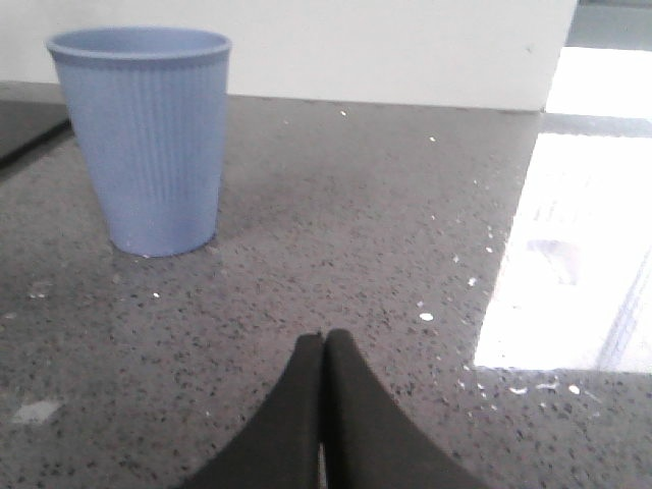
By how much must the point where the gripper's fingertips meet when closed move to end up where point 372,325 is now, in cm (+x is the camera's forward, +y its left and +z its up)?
(11.3, -1.9, -1.0)

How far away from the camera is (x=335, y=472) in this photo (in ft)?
0.261

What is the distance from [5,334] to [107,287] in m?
0.045

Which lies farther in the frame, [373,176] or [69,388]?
[373,176]

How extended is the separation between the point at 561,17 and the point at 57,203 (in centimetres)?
50.8

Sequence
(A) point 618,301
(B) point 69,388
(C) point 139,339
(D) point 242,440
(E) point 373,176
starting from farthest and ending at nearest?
(E) point 373,176 > (A) point 618,301 > (C) point 139,339 > (B) point 69,388 > (D) point 242,440

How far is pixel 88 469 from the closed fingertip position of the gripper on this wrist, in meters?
0.100

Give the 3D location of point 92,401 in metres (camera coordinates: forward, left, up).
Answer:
(0.185, 0.087, -0.062)

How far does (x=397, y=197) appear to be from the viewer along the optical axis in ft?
1.161

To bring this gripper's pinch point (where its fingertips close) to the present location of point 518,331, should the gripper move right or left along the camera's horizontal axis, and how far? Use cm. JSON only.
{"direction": "right", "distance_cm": 8.7}

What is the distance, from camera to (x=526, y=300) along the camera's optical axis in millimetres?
255

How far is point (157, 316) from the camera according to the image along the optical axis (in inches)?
8.89

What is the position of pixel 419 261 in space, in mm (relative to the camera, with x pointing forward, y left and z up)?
(281, -50, -15)

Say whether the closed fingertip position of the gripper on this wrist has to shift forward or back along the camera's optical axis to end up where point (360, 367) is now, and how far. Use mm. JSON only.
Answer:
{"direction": "back", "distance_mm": 22}

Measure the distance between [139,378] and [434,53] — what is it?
1.561 feet

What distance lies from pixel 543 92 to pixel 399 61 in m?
0.166

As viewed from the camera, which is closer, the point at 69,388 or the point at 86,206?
the point at 69,388

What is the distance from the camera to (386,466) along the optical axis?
0.065 metres

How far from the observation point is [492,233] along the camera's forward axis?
0.315 meters

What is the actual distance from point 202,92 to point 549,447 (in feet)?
0.669

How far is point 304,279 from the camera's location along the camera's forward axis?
258 millimetres

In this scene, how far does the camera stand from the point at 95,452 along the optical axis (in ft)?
0.548

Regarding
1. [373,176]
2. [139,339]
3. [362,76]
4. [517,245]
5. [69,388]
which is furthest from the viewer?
[362,76]

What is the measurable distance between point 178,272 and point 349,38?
0.383 m

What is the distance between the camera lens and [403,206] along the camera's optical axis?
341mm

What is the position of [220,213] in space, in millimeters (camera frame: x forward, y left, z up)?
(316, 69, 13)

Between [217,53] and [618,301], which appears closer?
[217,53]
